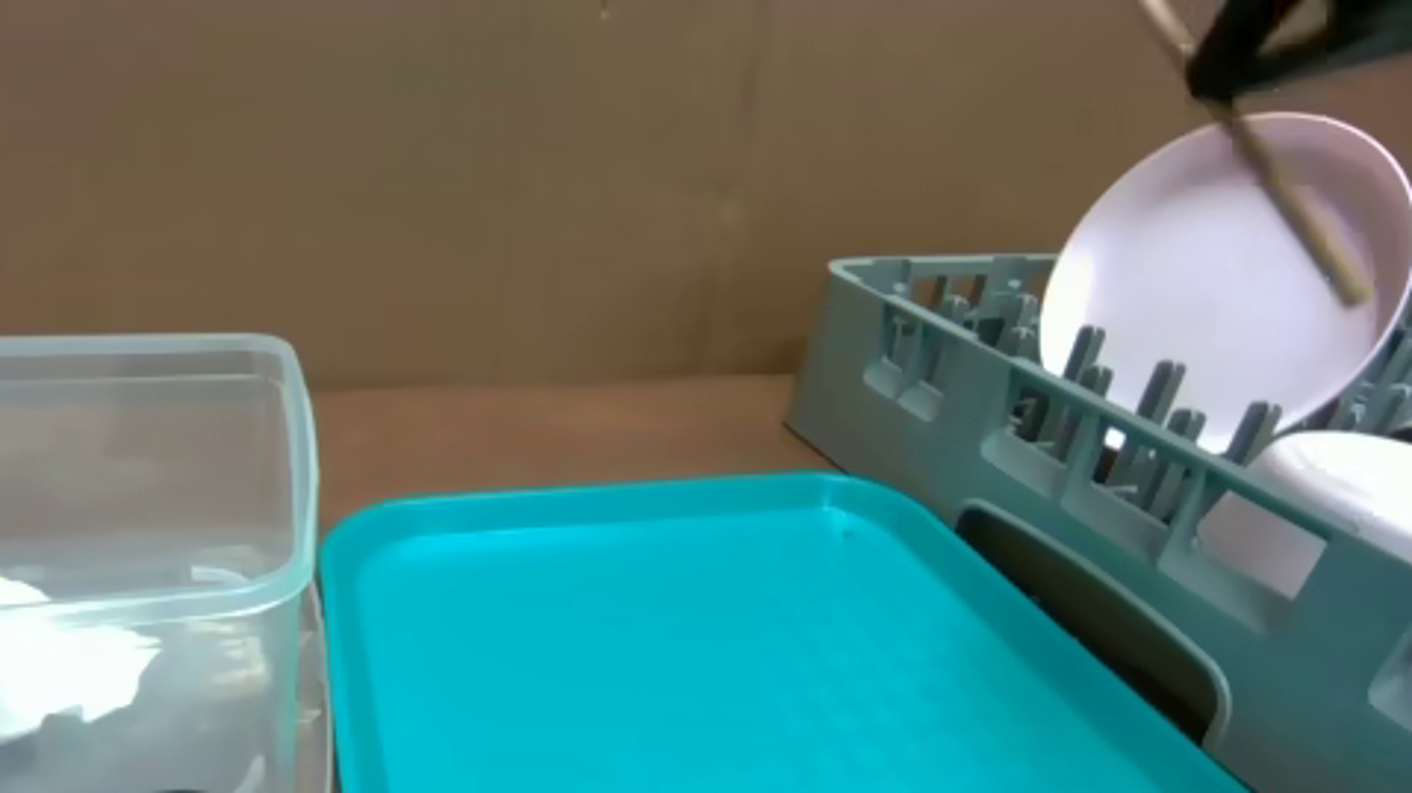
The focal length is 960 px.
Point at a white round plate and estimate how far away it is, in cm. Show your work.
Pixel: (1183, 272)
Endpoints: (1104, 197), (1381, 341)
Size in the image = sqrt((1381 - 1104)^2 + (341 - 197)^2) = 312 px
Real size ≈ 15.9 cm
Distance = focal length * real size / size in the image = 960 * 15.9 / 312 = 48.9 cm
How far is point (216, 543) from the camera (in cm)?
41.2
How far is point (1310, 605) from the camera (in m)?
0.338
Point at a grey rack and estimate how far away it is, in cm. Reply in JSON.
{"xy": [1375, 750], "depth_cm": 32.1}
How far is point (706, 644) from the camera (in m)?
0.405
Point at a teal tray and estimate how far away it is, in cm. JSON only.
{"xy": [726, 729], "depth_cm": 36.1}
